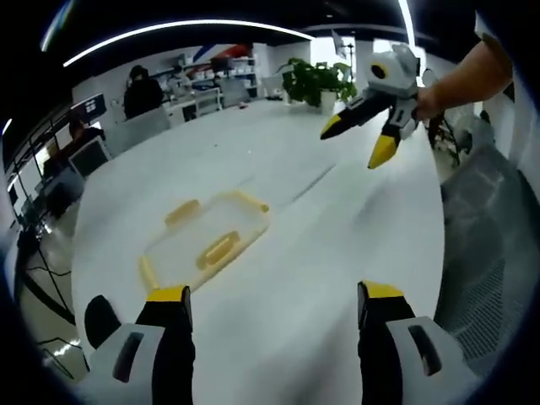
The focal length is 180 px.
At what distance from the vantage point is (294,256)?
20.2 centimetres

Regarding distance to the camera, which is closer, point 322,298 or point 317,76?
point 322,298

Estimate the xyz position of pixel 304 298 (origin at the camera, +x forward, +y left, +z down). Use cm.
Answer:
(16.1, -3.0, 9.6)

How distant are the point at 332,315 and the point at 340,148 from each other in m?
0.39

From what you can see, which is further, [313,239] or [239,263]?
[313,239]

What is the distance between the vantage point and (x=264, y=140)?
493mm

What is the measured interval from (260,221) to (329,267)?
11.0 centimetres

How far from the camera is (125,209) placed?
0.944ft

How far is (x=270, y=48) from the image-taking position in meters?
4.50

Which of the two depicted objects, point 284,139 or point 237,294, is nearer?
point 237,294

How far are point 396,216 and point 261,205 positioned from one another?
0.21m

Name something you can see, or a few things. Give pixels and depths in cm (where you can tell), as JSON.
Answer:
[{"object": "white table", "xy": [337, 236], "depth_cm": 21.8}, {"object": "potted plant", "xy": [316, 82], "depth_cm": 64.0}, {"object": "flat clear plastic container", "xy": [207, 241]}]

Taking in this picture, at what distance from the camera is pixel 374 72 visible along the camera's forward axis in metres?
0.18

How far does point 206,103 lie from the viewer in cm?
245.1

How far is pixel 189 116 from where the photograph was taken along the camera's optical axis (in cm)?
240.1

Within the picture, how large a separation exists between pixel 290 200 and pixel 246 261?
0.12 meters

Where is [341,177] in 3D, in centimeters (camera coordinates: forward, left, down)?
(32.3, -12.7, -4.8)

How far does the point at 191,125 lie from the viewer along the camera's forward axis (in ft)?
2.62
